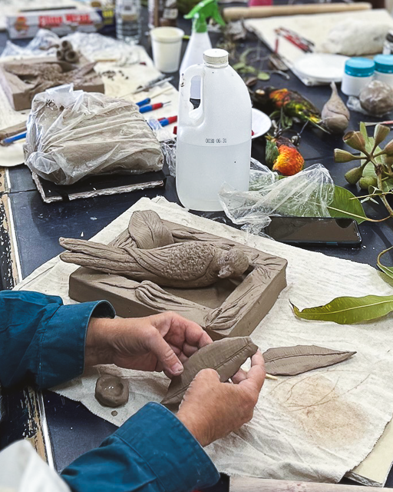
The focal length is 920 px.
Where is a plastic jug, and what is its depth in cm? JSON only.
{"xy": [213, 134], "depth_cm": 148.9}
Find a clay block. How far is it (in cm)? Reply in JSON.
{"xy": [192, 303], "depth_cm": 130.5}
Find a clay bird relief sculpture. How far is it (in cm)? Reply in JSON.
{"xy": [160, 262], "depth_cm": 135.2}
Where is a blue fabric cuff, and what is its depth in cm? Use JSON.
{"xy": [67, 341], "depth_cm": 121.5}
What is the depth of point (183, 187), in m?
1.572
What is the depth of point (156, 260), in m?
1.355
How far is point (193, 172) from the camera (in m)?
1.542
